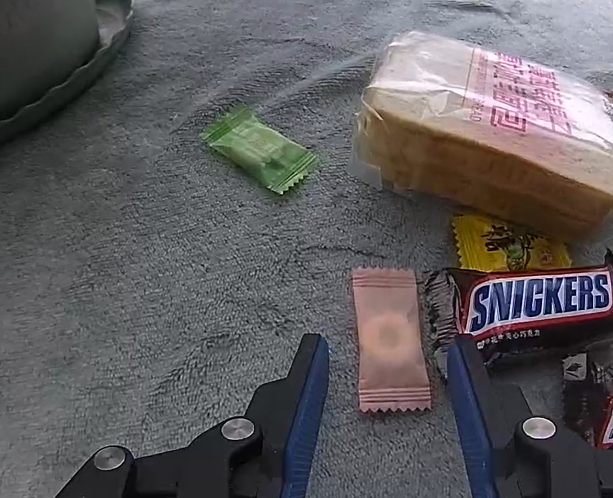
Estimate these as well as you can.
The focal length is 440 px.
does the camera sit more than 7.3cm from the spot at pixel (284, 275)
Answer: Yep.
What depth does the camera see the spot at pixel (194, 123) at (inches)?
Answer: Close to 7.0in.
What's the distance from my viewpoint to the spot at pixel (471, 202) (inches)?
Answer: I'd say 5.7in.
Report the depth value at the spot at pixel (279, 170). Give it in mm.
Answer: I'd estimate 163mm.
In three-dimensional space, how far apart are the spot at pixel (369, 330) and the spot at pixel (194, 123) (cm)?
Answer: Around 11.2cm, point to point.
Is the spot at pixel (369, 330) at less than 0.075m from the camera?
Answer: Nope.
